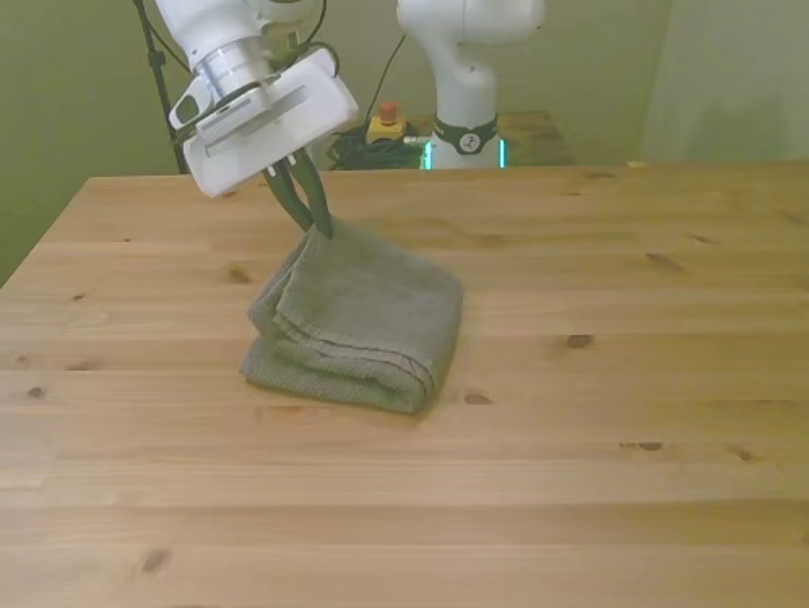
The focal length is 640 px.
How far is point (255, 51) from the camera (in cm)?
66.7
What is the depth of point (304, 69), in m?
0.657
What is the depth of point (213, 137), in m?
0.703
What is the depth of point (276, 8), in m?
0.662
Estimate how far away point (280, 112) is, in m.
0.674
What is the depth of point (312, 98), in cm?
66.1
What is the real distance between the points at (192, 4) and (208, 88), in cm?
8.5
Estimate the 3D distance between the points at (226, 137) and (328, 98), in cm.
12.7
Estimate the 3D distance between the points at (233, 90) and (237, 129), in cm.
5.1
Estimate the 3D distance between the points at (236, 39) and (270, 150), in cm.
11.8
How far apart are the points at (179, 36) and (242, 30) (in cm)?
6.7
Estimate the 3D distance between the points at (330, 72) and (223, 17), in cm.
12.3
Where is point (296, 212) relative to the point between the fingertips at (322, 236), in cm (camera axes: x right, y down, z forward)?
-2.8, -2.7, -0.9
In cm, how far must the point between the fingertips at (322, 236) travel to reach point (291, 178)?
7.3
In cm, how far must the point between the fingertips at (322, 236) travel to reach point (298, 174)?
7.4
